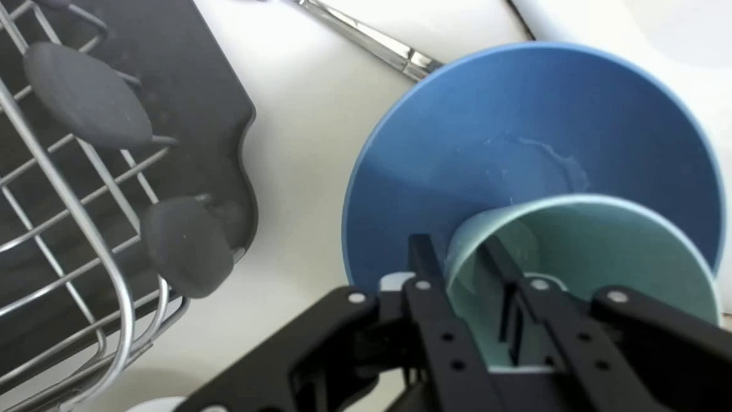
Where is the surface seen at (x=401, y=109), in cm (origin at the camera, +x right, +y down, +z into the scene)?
(1.6, -4.3, 20.4)

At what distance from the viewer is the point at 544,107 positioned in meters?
0.24

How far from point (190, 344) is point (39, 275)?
9.9 centimetres

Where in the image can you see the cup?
[602,235]

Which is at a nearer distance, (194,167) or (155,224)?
(155,224)

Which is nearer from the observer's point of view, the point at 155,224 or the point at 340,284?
the point at 155,224

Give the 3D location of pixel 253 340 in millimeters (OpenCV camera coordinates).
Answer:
(-75, 90, 310)

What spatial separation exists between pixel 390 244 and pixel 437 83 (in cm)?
9.2

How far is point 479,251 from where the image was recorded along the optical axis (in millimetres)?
166

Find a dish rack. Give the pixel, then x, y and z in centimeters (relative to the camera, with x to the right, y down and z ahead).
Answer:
(78, 204), at (-11.0, -0.1, 17.8)

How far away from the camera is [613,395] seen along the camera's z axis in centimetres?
7.8

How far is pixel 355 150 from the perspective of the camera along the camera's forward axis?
27.6 cm

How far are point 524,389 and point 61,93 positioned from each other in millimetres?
157

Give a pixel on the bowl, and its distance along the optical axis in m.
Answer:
[399,191], 0.250 m

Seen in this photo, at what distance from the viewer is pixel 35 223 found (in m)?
0.26

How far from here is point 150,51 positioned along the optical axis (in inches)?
10.19

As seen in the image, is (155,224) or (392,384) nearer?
(155,224)

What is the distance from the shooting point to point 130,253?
262mm

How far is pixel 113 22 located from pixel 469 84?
0.637 feet

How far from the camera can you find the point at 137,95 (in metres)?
0.26
